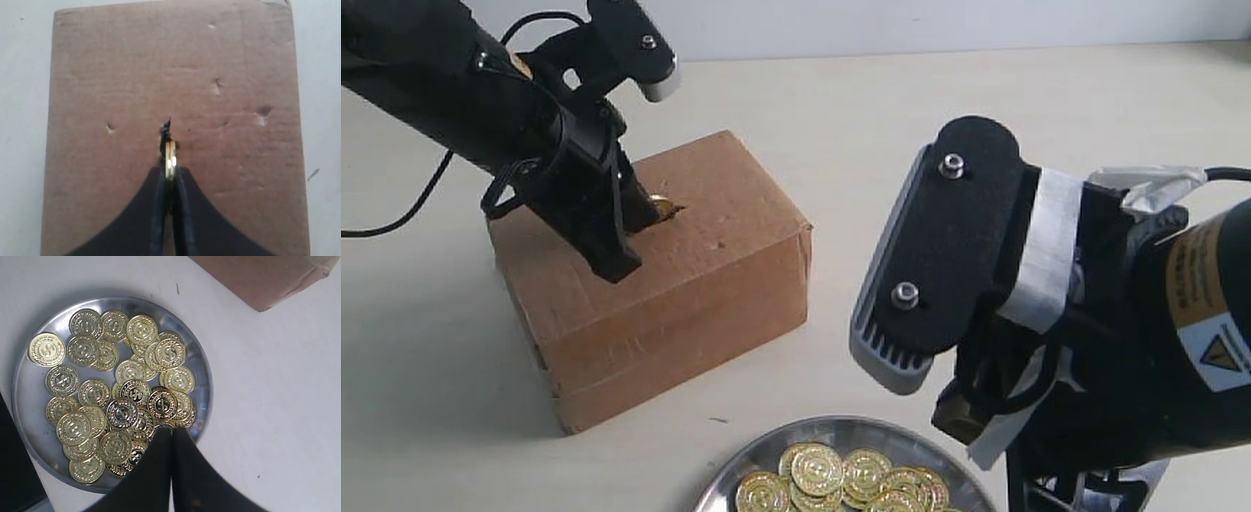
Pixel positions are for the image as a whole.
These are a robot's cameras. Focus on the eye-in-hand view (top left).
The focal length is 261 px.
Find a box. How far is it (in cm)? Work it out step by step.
Position in the image: (107, 79)
Edges: (48, 127), (300, 127)
Apparent span = 300 - 48 = 252 px
Physical span ≈ 13.2 cm
Distance = focal length · physical span / apparent span = 261 · 13.2 / 252 = 13.7 cm
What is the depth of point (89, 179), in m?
0.14
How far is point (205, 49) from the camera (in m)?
0.14
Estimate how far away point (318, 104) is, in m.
0.23
